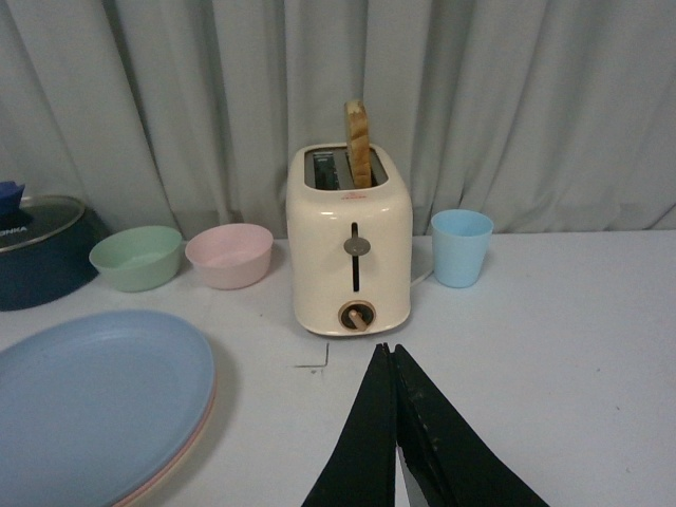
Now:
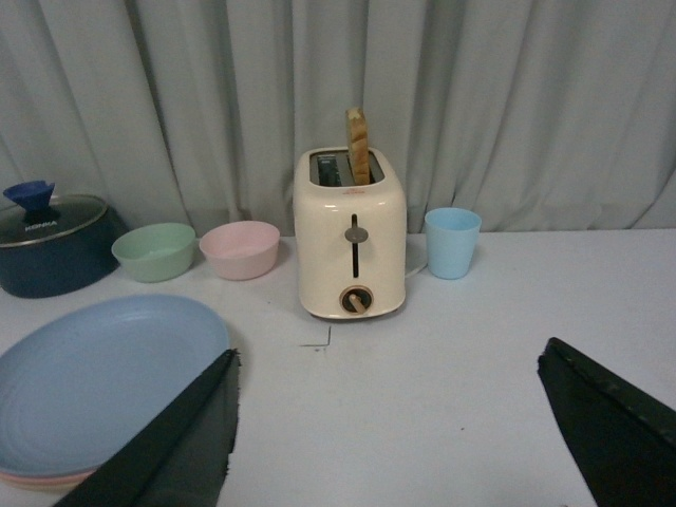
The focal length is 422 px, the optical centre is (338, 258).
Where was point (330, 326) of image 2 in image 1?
[327, 344]
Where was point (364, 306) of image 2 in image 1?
[366, 323]
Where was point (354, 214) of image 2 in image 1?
[354, 223]
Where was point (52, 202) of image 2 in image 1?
[23, 204]
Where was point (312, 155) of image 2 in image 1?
[307, 153]
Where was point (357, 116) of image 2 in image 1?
[357, 110]
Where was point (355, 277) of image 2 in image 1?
[355, 291]
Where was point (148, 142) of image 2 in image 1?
[127, 138]
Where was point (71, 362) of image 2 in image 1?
[39, 388]
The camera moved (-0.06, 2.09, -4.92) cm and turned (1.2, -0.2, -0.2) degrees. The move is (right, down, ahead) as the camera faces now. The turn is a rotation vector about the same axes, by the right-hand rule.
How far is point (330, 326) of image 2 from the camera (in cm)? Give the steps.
In image 1: (327, 344)
Lens distortion: small
Without the rotation = (327, 344) rotated by (-1.2, 0.2, 0.2) degrees = (328, 353)
Disparity in y = 353 - 326 = 27 px
Pixels from centre = 353 - 258 = 95 px
Depth = (focal length × move down - pixels from centre × move ahead) / disparity = (422 × 2.09 - 95 × (-4.92)) / 27 = (881.98 - (-467.4)) / 27 = 1349.38 / 27 = 50.0 cm
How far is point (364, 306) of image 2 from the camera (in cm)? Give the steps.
In image 1: (366, 323)
Lens distortion: small
Without the rotation = (366, 323) rotated by (-1.2, 0.2, 0.2) degrees = (367, 332)
Disparity in y = 332 - 306 = 26 px
Pixels from centre = 332 - 258 = 74 px
Depth = (focal length × move down - pixels from centre × move ahead) / disparity = (422 × 2.09 - 74 × (-4.92)) / 26 = (881.98 - (-364.08)) / 26 = 1246.06 / 26 = 47.9 cm
